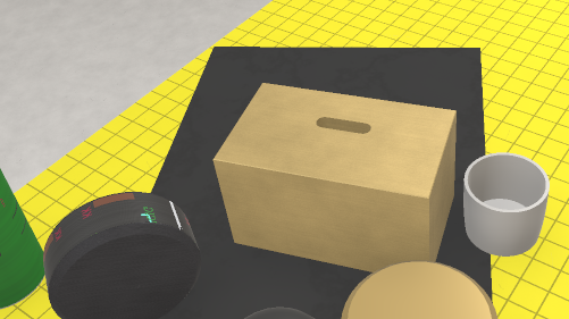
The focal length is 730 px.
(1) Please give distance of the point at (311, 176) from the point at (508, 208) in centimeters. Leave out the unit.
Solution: 14.7
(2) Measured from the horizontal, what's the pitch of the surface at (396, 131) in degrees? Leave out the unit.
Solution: 0
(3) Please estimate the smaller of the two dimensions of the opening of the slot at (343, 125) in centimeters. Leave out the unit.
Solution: 1.0
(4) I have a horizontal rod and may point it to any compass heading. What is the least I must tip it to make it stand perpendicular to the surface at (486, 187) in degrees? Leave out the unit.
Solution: 3
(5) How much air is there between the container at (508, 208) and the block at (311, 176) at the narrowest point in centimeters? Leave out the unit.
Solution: 1.0
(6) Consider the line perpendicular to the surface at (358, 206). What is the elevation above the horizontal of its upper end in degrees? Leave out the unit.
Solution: 0
